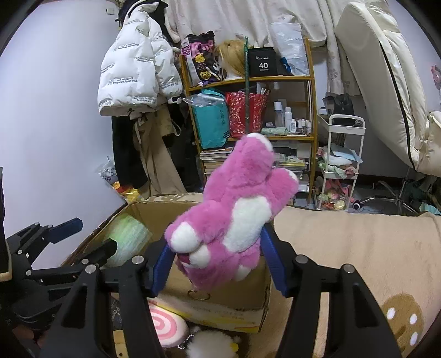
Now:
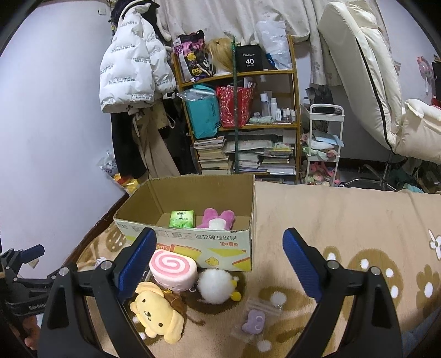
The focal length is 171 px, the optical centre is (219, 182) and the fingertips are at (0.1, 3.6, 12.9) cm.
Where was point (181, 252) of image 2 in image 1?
[168, 308]
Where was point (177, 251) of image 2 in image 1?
[164, 307]
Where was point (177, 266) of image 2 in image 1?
[161, 326]
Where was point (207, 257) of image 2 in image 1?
[201, 319]
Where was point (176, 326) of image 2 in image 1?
out of view
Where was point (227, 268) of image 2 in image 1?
[227, 329]
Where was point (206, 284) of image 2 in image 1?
[197, 350]
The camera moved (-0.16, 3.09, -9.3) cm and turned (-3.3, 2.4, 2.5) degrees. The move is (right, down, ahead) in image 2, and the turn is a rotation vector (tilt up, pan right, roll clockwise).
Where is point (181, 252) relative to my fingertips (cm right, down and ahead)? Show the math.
In image 1: (168, 308)
Lens distortion: too large to triangulate
Depth ≈ 25.9 cm
Right of the camera ≈ -6.3 cm
Down from the camera ≈ 11.4 cm
From the fingertips = (right, down, depth) - fingertips = (-6.3, 11.4, 25.9) - (0.1, 3.6, 12.9) = (-6.4, 7.8, 13.0) cm
Between the fingers? no
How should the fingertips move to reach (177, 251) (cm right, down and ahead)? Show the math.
In image 1: (164, 307)
Lens distortion: too large to triangulate
Depth ≈ 26.1 cm
Right of the camera ≈ -7.0 cm
Down from the camera ≈ 11.4 cm
From the fingertips = (right, down, depth) - fingertips = (-7.0, 11.4, 26.1) - (0.1, 3.6, 12.9) = (-7.1, 7.8, 13.2) cm
Between the fingers? no
